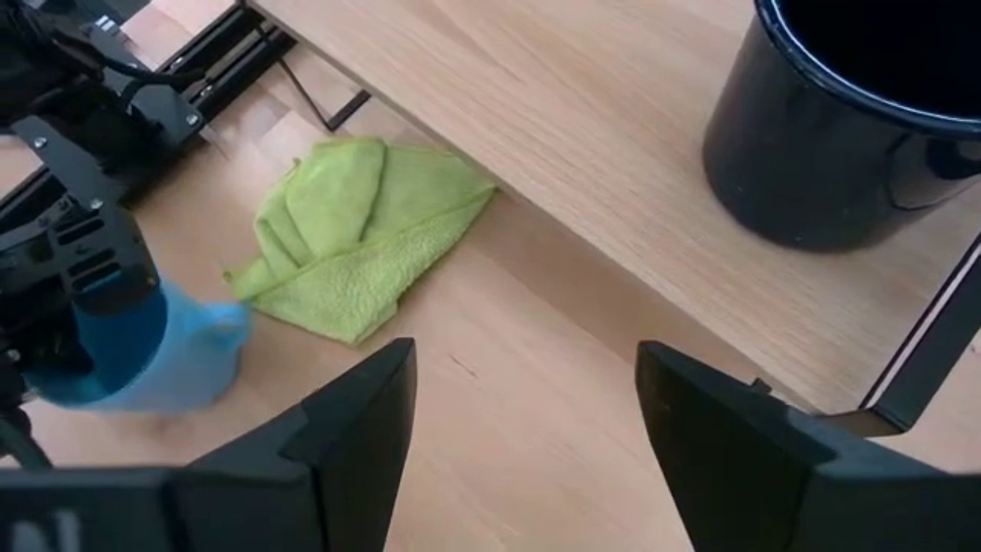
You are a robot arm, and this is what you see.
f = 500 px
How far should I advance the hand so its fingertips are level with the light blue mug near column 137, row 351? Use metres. 0.162
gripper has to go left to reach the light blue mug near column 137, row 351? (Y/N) Y.
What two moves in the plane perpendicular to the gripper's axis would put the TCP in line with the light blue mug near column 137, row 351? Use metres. left 0.221, down 0.089
